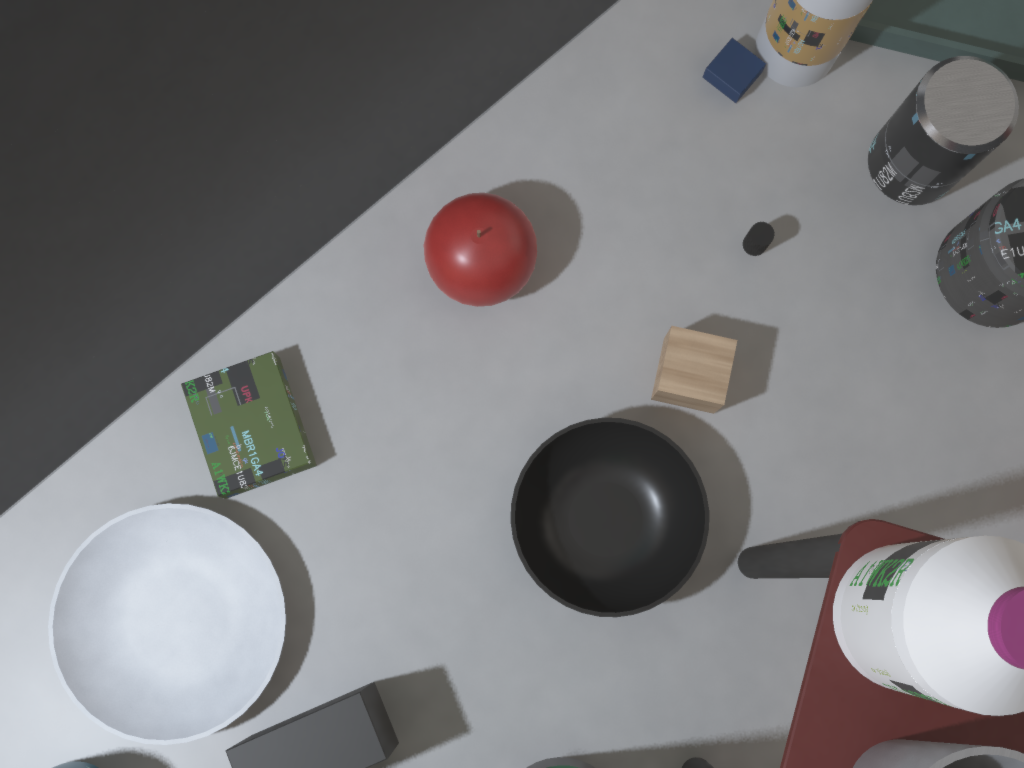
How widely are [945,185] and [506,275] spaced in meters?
0.311

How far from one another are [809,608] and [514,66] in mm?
835

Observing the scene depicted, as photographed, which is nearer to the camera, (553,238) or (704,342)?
(704,342)

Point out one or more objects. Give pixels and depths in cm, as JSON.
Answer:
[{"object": "bowl", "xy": [609, 517], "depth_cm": 89.3}, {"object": "box", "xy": [324, 736], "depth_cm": 79.4}]

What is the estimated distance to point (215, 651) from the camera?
34.60 inches

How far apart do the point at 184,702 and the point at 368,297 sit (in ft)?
1.013

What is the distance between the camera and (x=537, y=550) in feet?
2.867

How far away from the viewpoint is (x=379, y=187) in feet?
4.931

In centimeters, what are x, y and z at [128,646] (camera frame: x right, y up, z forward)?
(-26.5, -18.1, 88.0)

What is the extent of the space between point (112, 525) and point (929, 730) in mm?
543

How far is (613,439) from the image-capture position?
88.3 cm

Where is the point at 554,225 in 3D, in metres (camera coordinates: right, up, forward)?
(0.031, 0.116, 0.929)

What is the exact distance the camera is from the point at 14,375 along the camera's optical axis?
119.0 centimetres

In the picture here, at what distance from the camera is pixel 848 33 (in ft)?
2.838

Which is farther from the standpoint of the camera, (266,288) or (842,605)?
(266,288)

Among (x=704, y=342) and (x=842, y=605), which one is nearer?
(x=842, y=605)

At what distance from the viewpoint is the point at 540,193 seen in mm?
933

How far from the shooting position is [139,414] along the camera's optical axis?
2.980 ft
